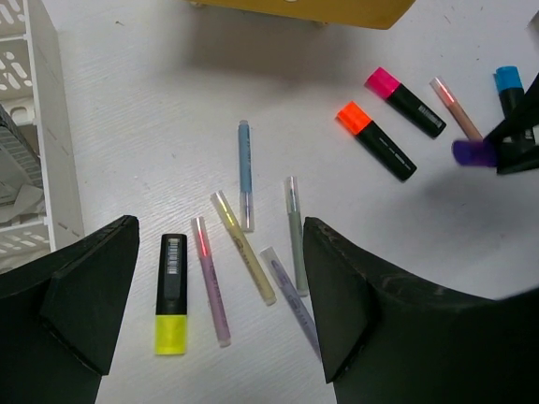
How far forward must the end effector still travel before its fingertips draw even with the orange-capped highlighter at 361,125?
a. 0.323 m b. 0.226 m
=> b.
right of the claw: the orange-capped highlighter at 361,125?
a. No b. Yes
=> b.
